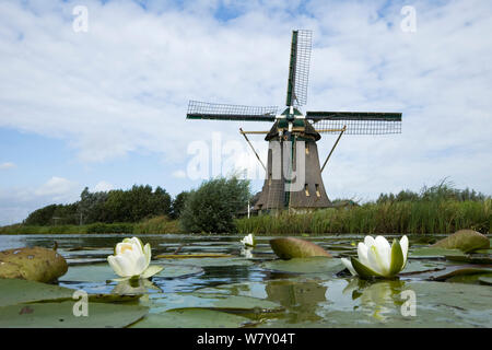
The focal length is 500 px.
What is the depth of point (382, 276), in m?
1.03
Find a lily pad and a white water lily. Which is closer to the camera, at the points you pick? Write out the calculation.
Lily pad: at (214, 303), depth ≈ 80.2 cm
White water lily: at (378, 257), depth ≈ 99.9 cm
Depths: 80.2 < 99.9
Answer: lily pad
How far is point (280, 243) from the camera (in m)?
1.34
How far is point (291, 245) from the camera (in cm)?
135.0
